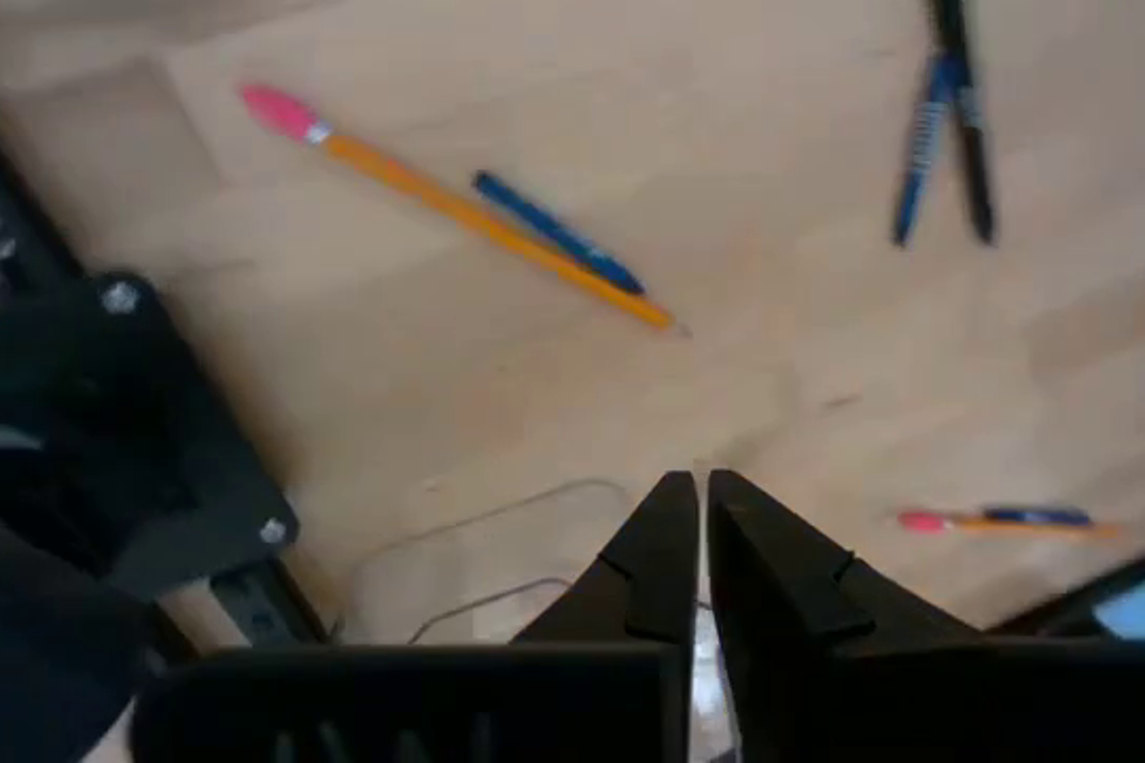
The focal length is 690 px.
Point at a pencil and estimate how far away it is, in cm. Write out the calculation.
Position in the image: (283, 115)
Edges: (240, 92), (666, 311)
Size in the image = √((666 - 240)² + (311 - 92)²) = 479 px
True size ≈ 18.7 cm
Distance from the camera = focal length × true size / size in the image = 690 × 18.7 / 479 = 26.9 cm
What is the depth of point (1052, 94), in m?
0.334
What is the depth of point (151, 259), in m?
0.256
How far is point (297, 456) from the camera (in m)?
0.301
